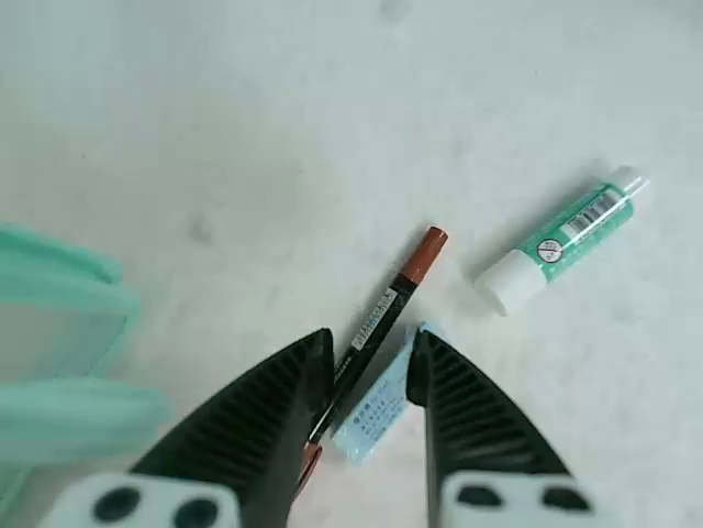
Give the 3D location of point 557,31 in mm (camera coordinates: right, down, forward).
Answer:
(92, -109, 233)

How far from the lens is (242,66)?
22.6 cm

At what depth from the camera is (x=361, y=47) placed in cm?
22.9

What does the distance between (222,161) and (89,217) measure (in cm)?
6.2

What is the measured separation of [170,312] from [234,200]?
56 mm

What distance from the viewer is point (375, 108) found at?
0.740 feet

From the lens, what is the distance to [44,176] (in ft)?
0.72

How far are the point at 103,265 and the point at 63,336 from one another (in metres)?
0.03

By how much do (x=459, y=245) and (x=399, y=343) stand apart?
5.1cm

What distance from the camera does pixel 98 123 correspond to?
0.728 ft

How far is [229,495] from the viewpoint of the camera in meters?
0.07

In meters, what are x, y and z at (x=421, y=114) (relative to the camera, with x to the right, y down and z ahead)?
(0.027, -0.068, 0.226)

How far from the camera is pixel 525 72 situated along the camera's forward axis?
23.0cm

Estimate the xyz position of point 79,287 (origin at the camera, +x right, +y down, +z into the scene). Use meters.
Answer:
(-0.121, 0.010, 0.213)

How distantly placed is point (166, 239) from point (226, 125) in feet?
0.19

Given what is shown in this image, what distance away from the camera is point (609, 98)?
229 millimetres

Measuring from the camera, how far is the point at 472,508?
0.07 metres

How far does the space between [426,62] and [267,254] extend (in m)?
0.12
